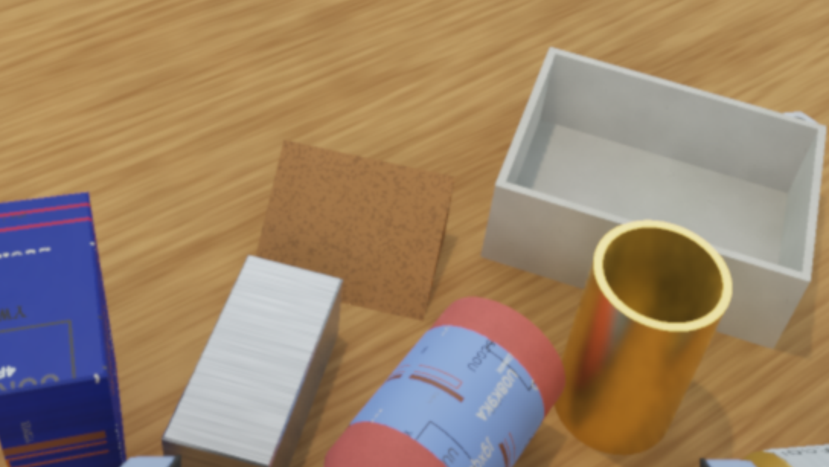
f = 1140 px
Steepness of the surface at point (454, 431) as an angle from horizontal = 20 degrees
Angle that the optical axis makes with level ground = 49 degrees
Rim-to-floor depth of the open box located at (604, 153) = 3.9 cm
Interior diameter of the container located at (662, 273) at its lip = 3.9 cm
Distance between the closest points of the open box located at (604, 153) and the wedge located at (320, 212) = 1.6 cm
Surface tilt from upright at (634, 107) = 0 degrees
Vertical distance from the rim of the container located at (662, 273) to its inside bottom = 7.1 cm
